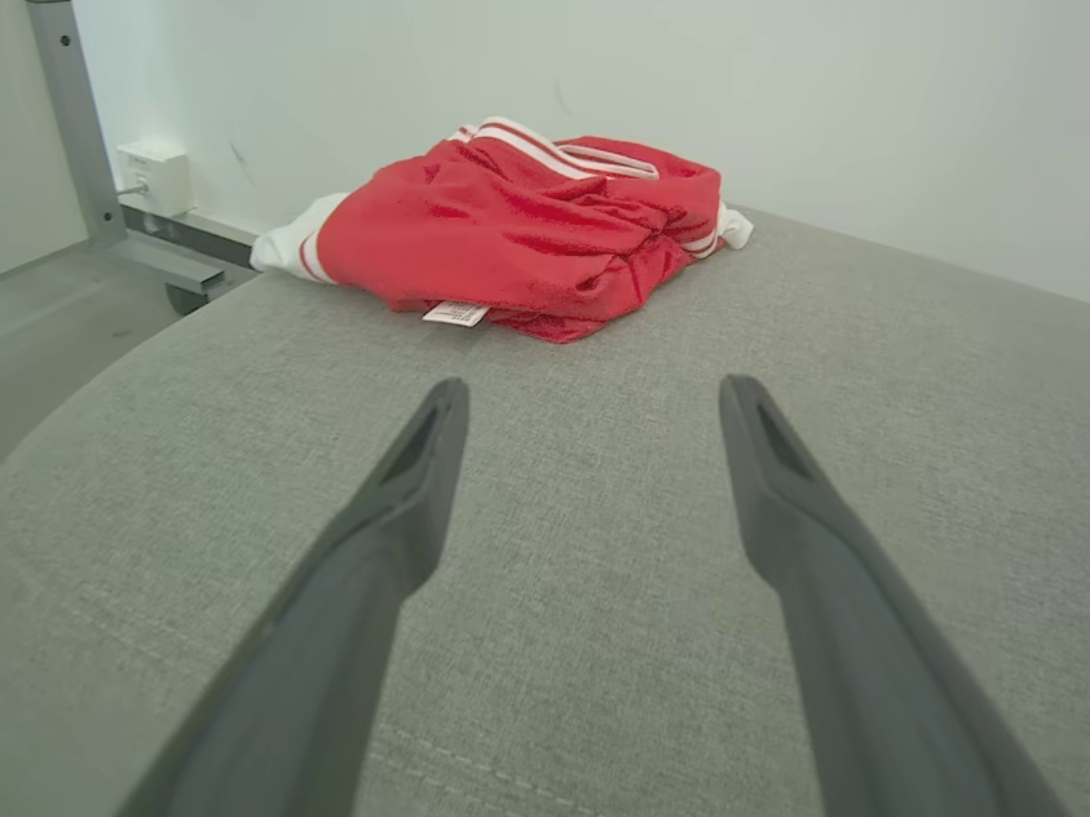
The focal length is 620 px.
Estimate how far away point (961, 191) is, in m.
0.634
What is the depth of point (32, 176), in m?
0.687
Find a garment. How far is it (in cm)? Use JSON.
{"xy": [532, 226], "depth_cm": 33.1}
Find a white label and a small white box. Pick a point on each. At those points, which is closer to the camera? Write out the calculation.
White label: at (463, 314), depth: about 28.6 cm
Small white box: at (153, 159), depth: about 83.6 cm
Depths: 28.6 < 83.6
Closer: white label
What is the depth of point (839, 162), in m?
0.653
